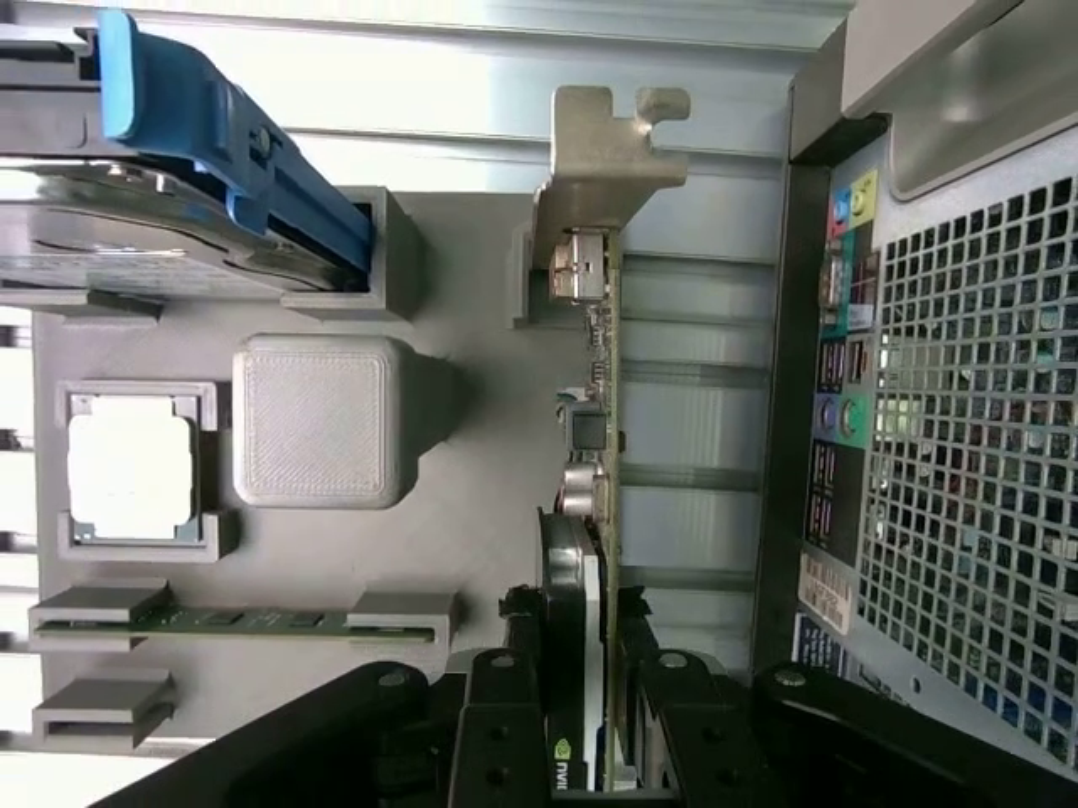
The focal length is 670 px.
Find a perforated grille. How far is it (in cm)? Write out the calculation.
Location: (971, 509)
Opposite edges: (968, 216), (968, 692)
Size in pixels = 692 − 216 = 476 px
Physical size ≈ 11.1 cm
Distance = focal length × physical size / size in pixels = 670 × 11.1 / 476 = 15.6 cm
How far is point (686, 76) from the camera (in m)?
0.249
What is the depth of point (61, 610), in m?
0.227
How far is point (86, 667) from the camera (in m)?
0.254
